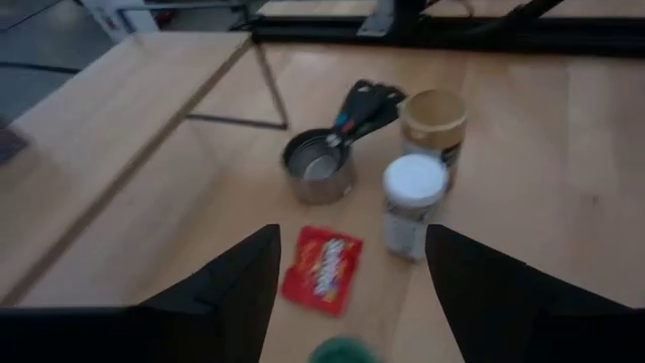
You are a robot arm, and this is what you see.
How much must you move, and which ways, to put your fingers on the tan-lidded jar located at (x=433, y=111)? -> right 9.2 centimetres / up 1.5 centimetres / forward 21.7 centimetres
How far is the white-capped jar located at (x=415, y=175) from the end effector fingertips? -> 15.6 centimetres
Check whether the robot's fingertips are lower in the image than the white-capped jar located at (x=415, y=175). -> yes
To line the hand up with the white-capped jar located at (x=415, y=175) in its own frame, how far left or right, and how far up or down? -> right 5.9 centimetres / down 2.4 centimetres
